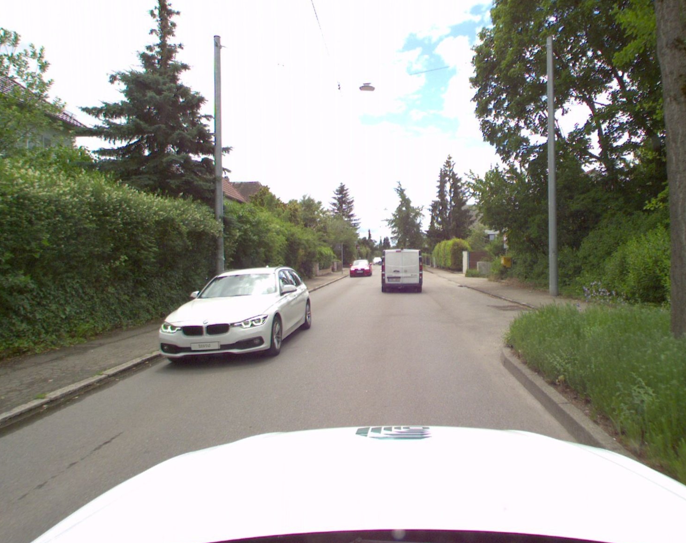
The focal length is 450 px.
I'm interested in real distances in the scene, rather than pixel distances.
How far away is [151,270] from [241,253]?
24.4ft

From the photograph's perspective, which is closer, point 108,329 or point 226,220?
point 108,329

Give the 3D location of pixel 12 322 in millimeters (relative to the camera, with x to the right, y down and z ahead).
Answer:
(-5314, 812, 8012)

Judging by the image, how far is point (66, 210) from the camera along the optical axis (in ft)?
28.9

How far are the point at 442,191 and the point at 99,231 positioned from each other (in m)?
57.5

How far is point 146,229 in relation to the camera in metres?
11.5

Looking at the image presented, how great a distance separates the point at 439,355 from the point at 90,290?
7333 millimetres

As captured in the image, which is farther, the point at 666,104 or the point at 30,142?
the point at 30,142

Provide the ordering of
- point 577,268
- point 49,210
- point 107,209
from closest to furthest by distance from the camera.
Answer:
point 49,210, point 107,209, point 577,268

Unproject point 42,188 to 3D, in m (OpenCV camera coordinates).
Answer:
(-5.26, -1.47, 8.57)

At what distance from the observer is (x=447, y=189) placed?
213 feet

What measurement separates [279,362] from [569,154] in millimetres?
17234

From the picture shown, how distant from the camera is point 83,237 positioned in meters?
9.36

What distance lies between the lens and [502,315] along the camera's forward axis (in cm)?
1148

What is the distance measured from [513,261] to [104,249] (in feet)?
65.3

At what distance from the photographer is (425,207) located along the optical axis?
66.3m

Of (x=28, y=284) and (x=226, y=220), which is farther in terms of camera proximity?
(x=226, y=220)

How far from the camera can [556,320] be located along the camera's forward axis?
5624mm

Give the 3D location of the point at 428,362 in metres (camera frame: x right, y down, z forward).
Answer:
(1.28, 1.28, 6.50)

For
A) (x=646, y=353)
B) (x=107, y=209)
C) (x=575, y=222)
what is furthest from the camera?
(x=575, y=222)

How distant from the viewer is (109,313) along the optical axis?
1048 centimetres

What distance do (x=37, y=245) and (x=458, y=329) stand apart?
25.5 feet

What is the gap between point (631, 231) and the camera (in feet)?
45.8
